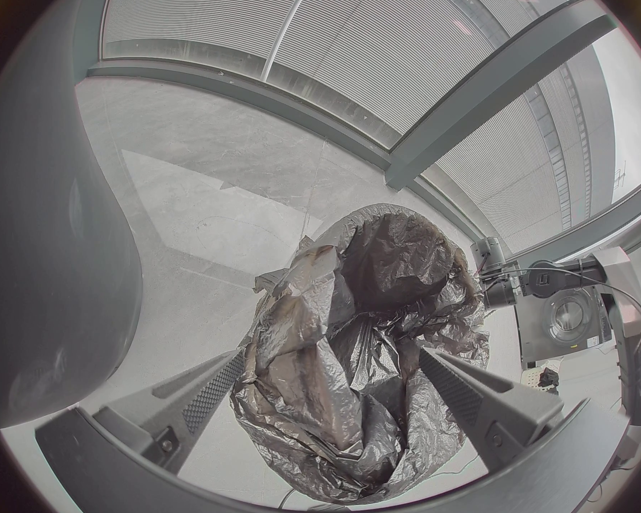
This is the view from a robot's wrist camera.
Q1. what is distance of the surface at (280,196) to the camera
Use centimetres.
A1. 41.2 cm.

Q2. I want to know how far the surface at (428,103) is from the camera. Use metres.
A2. 0.461 m.

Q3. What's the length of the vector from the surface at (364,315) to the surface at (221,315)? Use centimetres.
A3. 23.0 cm.

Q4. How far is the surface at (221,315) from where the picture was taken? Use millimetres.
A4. 270 mm.

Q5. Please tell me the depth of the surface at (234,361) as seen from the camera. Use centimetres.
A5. 7.9 cm.

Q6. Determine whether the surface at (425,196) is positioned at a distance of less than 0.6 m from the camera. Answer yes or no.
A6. No.

